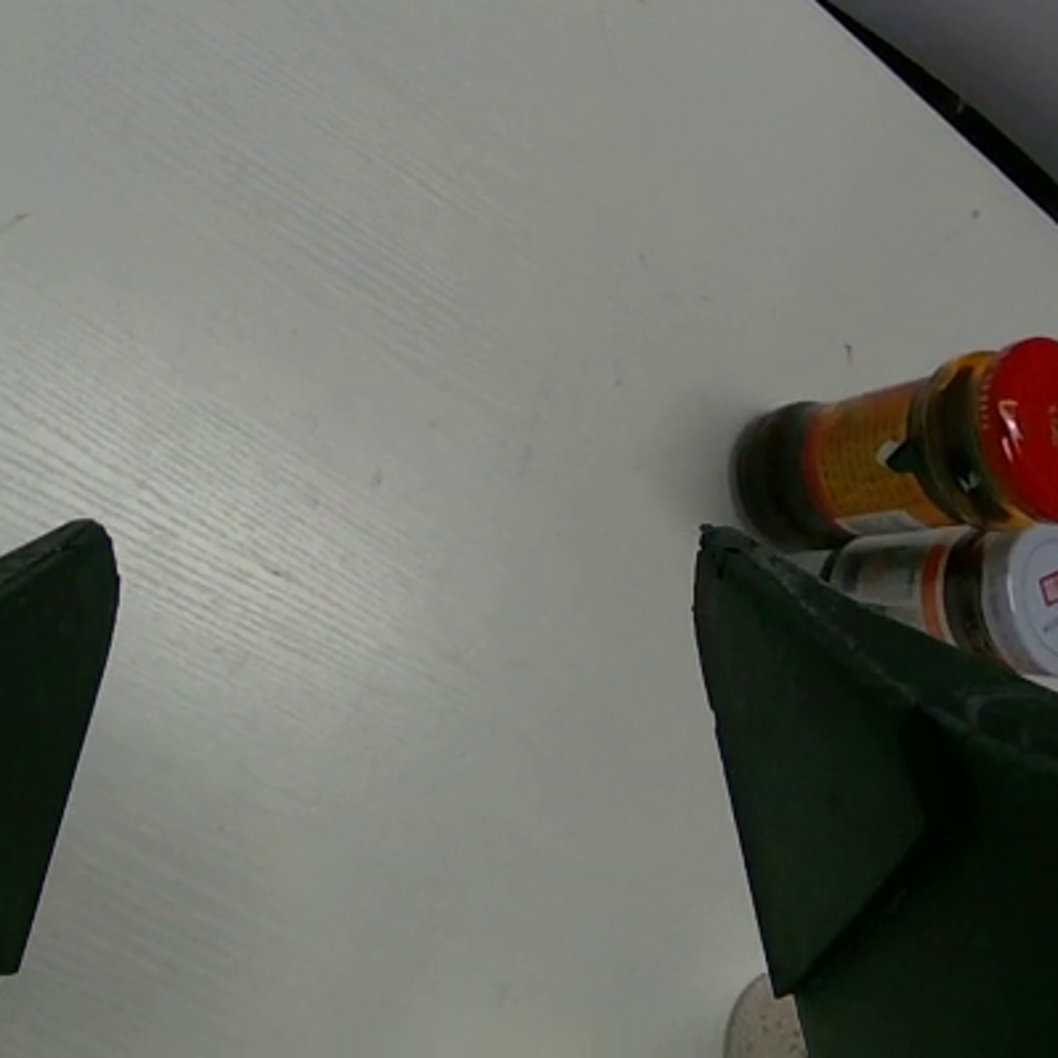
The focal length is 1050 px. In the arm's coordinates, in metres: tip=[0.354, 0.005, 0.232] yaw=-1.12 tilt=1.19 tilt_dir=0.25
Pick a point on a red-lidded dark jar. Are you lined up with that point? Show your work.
Red-lidded dark jar: at (937, 447)
Spot straight below the gripper: (112, 633)
Offset right in the picture ≈ 0.258 m
Offset up in the picture ≈ 0.067 m
Picture right, in the arm's axes = (cos(yaw), sin(yaw)) = (cos(-1.12), sin(-1.12)) = (0.436, -0.900)
Picture up, in the arm's axes = (-sin(yaw), cos(yaw)) = (0.900, 0.436)
Move = offset right · picture right + offset up · picture up = 0.258 · (0.436, -0.900) + 0.067 · (0.900, 0.436) = (0.173, -0.203) m
Goal = tip + move = (0.354, 0.005) + (0.173, -0.203) = (0.527, -0.198) m
Distance to move = √(0.173² + (-0.203)²) = 0.267 m
Lined up (within 0.02 m)? 0.267 ≥ 0.02, so no
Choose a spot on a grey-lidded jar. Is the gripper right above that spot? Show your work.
Grey-lidded jar: at (1003, 594)
Spot straight below the gripper: (112, 633)
Offset right in the picture ≈ 0.307 m
Offset up in the picture ≈ 0.020 m
Picture right, in the arm's axes = (cos(yaw), sin(yaw)) = (cos(-1.12), sin(-1.12)) = (0.436, -0.900)
Picture up, in the arm's axes = (-sin(yaw), cos(yaw)) = (0.900, 0.436)
Move = offset right · picture right + offset up · picture up = 0.307 · (0.436, -0.900) + 0.020 · (0.900, 0.436) = (0.152, -0.268) m
Goal = tip + move = (0.354, 0.005) + (0.152, -0.268) = (0.506, -0.263) m
Distance to move = √(0.152² + (-0.268)²) = 0.308 m
Lined up (within 0.02 m)? 0.308 ≥ 0.02, so no
